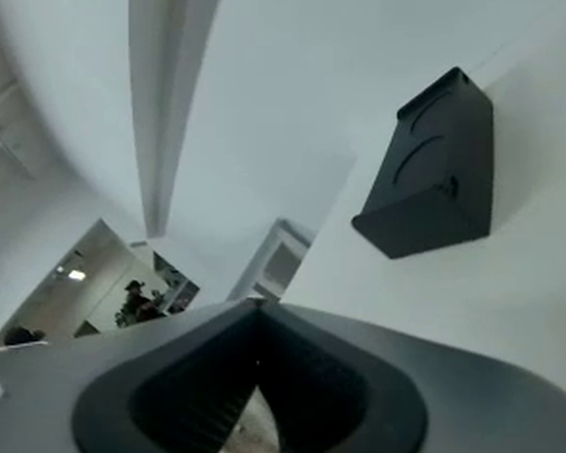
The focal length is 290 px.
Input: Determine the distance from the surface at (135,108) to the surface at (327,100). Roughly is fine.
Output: Approx. 71 centimetres.
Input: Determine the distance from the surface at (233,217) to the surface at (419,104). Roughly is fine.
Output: Approx. 131 centimetres.
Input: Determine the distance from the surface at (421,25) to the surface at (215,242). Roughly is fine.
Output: Approx. 196 centimetres.
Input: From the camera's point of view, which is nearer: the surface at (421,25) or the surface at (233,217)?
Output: The surface at (421,25).
